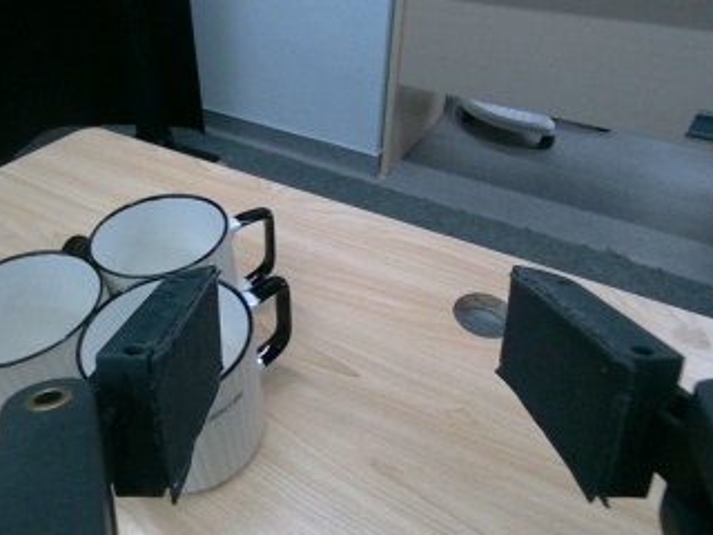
The surface at (373, 85) sits 1.53 m from the camera.
The camera sees the surface at (702, 308) at a depth of 1.28 m.
The distance between the lens and the surface at (257, 277) is 0.37 m.
Along the camera's viewing axis, the surface at (691, 52) is 1.15 m out.
Seen from the camera, the surface at (408, 344) lies at a depth of 0.37 m.
The camera sees the surface at (480, 221) at a depth of 1.51 m.
Along the camera's viewing axis, the surface at (27, 139) is 1.34 m out.
The surface at (691, 52) and the surface at (702, 308) sit about 0.62 m from each other.
